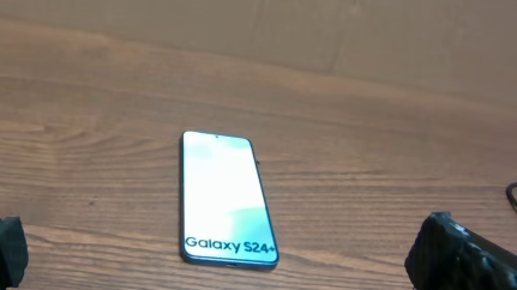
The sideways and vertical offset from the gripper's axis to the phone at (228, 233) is 0.8 in to the right and 6.1 in down.
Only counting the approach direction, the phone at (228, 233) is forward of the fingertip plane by 6.3 in.
